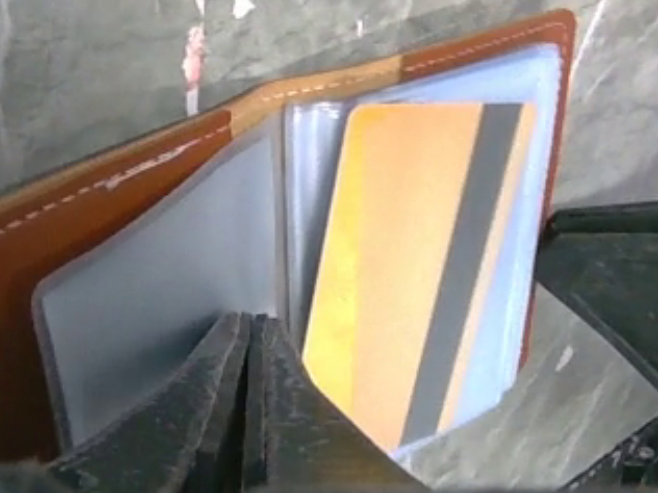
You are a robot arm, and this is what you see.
Depth estimate for point (132, 105), please. Roughly is fine.
Answer:
Close to 0.13 m.
Is point (123, 130) less than 0.06 m out from the lens? Answer yes or no.
Answer:
no
What is the depth value of point (502, 165)? Roughly is fine.
Answer:
I'd say 0.18 m.
Depth estimate for point (259, 325), please. Roughly is fine.
Answer:
Maybe 0.13 m.
Guess how far point (436, 100) is from the lens. Roughly is fine.
Answer:
That's 0.16 m.
